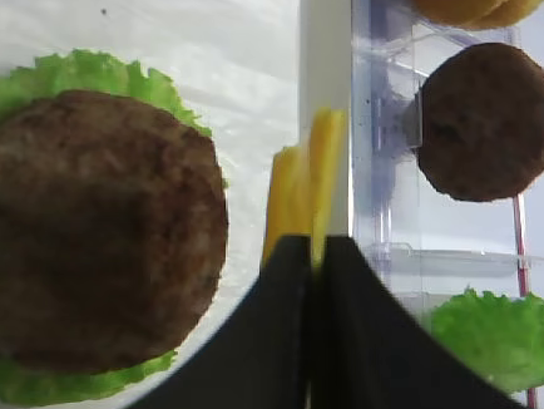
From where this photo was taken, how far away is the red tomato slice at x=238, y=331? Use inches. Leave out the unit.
not in the image
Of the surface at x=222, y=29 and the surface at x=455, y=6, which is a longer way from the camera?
surface at x=455, y=6
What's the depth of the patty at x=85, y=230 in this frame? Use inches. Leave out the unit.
7.5
